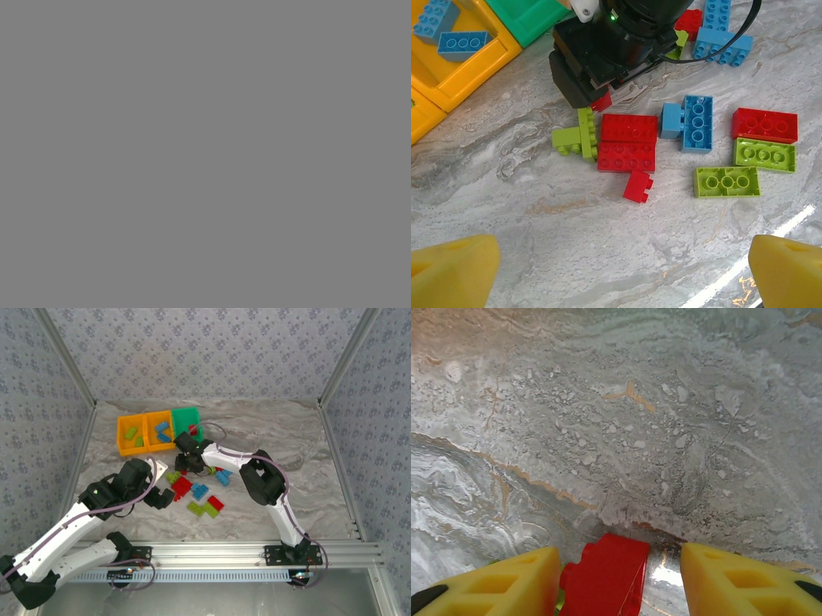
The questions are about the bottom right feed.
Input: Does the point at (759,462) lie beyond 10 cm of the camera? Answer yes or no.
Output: no
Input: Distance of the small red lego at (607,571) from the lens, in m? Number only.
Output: 0.085
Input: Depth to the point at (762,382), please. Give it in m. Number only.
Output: 0.081
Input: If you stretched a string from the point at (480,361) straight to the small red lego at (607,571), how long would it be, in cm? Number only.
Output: 10.8
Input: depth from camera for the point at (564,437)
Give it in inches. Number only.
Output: 4.2
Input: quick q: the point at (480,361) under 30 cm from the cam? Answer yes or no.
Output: yes
